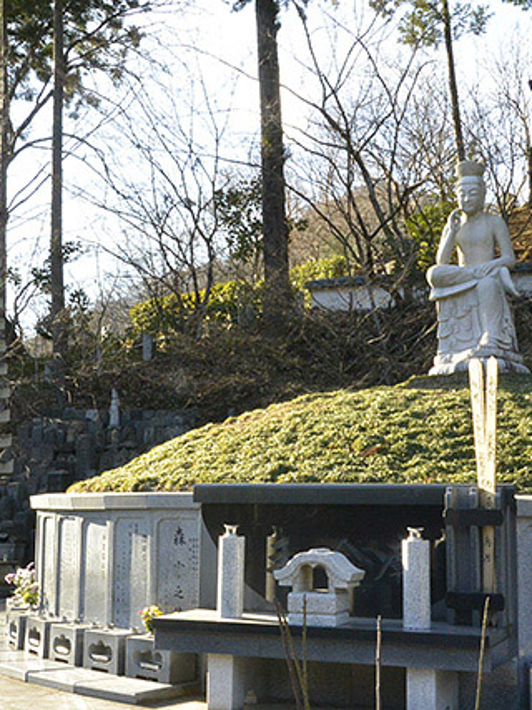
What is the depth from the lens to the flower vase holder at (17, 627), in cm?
910.9
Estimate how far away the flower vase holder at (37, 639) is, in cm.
871.1
